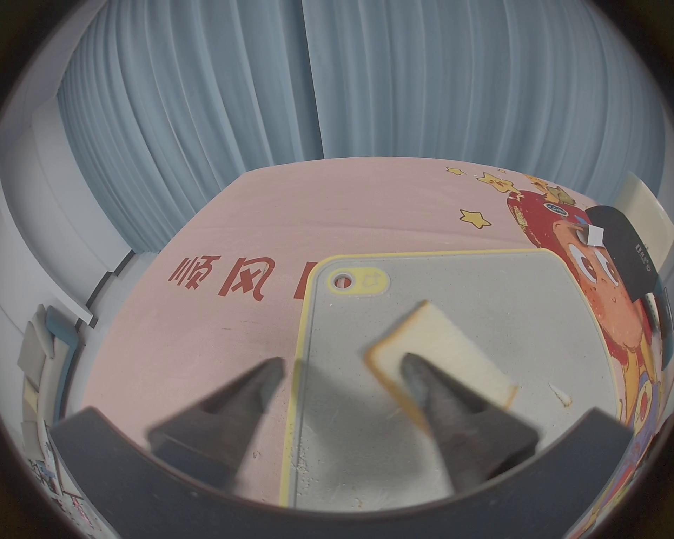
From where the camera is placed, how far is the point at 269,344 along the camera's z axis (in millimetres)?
112

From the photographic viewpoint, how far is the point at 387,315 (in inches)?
4.42

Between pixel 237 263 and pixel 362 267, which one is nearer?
pixel 362 267

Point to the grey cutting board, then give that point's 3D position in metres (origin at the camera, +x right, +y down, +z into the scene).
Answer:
(478, 301), at (0.100, 0.022, 0.108)

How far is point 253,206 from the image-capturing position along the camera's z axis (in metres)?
0.253

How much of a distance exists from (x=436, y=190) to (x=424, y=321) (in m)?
0.206

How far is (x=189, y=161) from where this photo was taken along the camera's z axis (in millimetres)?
835

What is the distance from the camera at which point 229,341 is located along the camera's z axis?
0.115m

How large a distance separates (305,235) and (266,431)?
0.163 metres

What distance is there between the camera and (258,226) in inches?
8.27

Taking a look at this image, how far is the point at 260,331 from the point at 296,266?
62mm

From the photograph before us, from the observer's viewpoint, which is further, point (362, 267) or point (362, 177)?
point (362, 177)

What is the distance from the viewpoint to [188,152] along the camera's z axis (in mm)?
793

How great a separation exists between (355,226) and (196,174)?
1290 millimetres

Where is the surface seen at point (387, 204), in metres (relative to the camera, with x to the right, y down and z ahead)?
(0.061, -0.079, 0.208)

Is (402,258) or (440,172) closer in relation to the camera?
(402,258)

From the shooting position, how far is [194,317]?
13.1 cm

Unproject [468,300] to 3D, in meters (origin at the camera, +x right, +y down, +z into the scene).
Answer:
(0.092, 0.021, 0.110)
